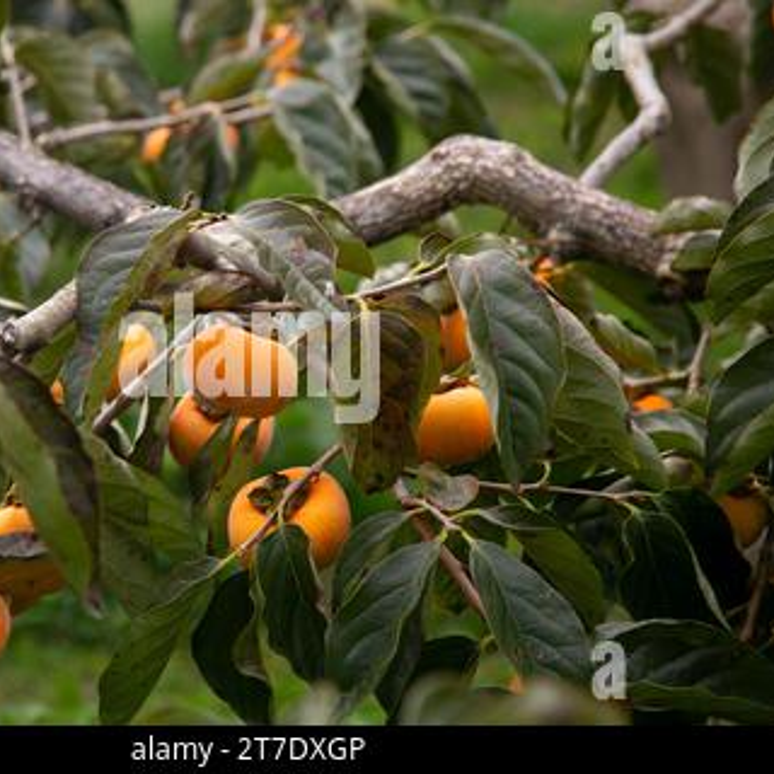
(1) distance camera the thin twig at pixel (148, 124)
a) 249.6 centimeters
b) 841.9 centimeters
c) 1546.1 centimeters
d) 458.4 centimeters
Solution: a
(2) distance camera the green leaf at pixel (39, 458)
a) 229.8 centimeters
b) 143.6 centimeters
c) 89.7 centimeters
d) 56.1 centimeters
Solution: b
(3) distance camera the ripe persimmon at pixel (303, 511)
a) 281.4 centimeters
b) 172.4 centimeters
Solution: b
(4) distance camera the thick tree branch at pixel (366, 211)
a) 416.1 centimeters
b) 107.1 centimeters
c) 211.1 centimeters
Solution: c
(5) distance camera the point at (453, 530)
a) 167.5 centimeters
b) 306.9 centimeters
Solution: a
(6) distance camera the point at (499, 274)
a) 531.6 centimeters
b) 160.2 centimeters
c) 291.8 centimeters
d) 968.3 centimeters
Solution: b
